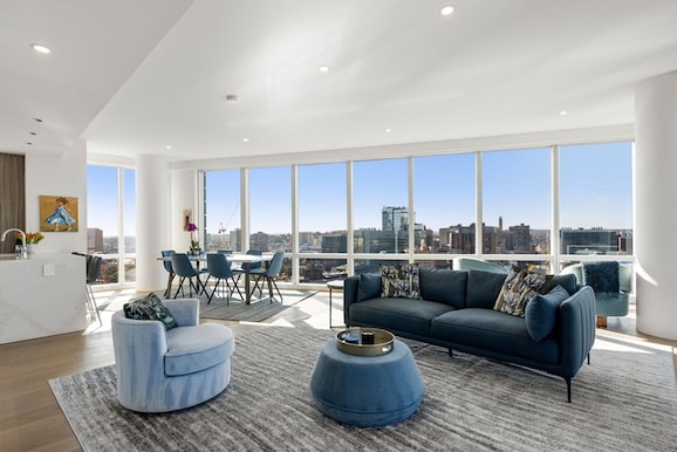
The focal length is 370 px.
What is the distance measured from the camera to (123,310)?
2.77 meters

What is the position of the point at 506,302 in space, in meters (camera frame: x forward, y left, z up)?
(3.43, -1.56, -0.72)

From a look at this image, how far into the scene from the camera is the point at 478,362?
3.42 m

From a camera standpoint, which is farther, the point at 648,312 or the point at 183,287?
the point at 183,287

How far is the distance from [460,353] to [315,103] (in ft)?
11.0

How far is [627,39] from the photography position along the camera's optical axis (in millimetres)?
3259

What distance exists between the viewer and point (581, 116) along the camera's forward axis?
17.6 feet

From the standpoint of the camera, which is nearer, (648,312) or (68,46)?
(68,46)

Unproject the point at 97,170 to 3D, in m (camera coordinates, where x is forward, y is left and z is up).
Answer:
(7.83, 5.12, 1.18)

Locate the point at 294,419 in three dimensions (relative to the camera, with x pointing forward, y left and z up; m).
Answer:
(2.42, 0.29, -1.28)

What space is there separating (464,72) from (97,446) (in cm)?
431

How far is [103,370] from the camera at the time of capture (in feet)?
10.9

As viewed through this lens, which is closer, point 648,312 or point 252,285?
point 648,312

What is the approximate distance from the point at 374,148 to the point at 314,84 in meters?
3.39

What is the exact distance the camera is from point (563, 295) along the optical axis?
3.08 meters

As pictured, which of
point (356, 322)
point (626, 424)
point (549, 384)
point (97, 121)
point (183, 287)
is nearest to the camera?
point (626, 424)

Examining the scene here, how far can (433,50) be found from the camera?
3367 mm

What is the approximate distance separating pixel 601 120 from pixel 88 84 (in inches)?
256

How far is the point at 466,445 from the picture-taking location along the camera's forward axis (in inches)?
84.0

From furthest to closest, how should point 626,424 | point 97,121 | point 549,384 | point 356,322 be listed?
point 97,121 → point 356,322 → point 549,384 → point 626,424

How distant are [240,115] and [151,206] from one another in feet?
12.6

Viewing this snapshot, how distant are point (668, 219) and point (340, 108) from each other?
4.03 metres

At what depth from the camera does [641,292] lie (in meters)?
4.39
